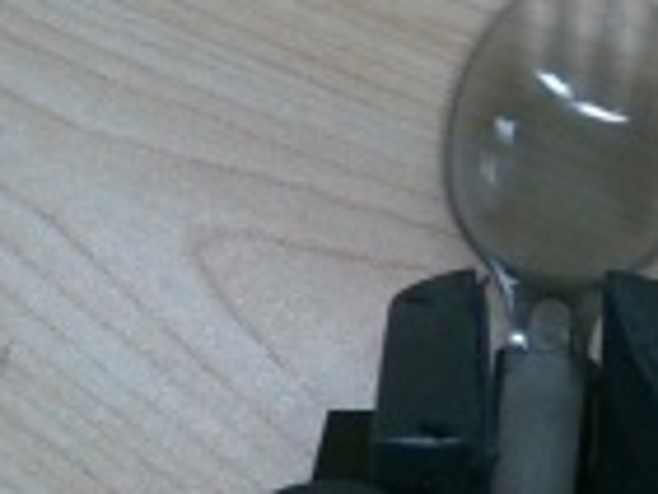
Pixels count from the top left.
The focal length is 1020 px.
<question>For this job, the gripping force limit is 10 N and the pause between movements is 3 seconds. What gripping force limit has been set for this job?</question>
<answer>The gripping force limit is 10 N.</answer>
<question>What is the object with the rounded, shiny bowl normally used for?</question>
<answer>Eating food.</answer>
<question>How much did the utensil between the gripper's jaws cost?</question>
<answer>The price of the utensil cannot be determined from the photo.</answer>
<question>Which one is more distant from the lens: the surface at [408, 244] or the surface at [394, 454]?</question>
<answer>surface at [408, 244]</answer>
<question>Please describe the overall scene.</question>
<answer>A see-through utensil with a rounded bowl is positioned between the dark jaws of a gripper at the right side of the view. Behind it is a light surface with a visible wood-grain pattern, and the rest of that surface is largely empty.</answer>
